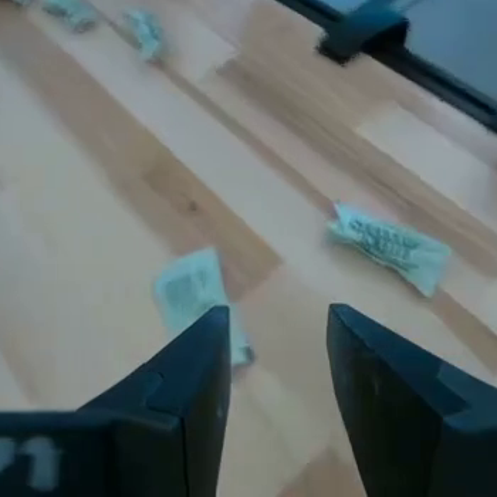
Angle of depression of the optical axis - 60°
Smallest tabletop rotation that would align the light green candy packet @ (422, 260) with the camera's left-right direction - 29°
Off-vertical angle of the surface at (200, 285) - 87°
